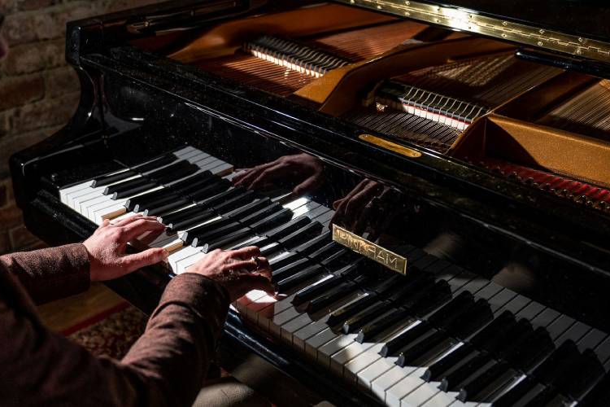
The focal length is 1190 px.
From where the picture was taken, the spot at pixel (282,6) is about 2.16 metres away.
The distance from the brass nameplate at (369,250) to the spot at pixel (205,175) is 0.35 metres.
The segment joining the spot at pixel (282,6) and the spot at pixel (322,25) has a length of 0.09 metres.
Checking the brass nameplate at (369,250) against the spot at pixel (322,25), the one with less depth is the brass nameplate at (369,250).
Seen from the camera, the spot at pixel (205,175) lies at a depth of 1.82 metres.
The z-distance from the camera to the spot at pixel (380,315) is 1.59 metres.
